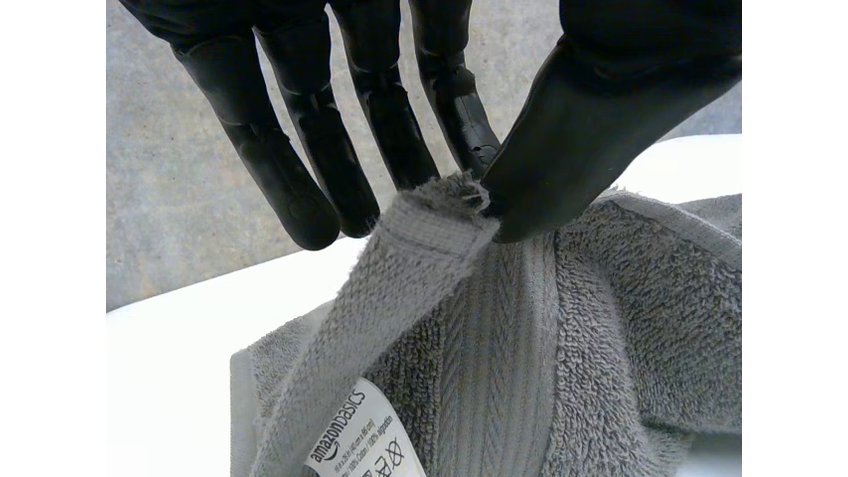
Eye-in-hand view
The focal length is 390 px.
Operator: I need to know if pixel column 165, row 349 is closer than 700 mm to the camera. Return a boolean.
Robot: True
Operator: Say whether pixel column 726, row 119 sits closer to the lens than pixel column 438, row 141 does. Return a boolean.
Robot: False
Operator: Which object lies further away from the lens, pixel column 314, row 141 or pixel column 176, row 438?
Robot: Pixel column 176, row 438
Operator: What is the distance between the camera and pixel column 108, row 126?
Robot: 537 mm
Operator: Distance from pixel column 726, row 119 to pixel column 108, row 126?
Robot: 1265 mm
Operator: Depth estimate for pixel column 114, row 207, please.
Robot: 559 mm
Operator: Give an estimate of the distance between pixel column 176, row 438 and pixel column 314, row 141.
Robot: 268 mm
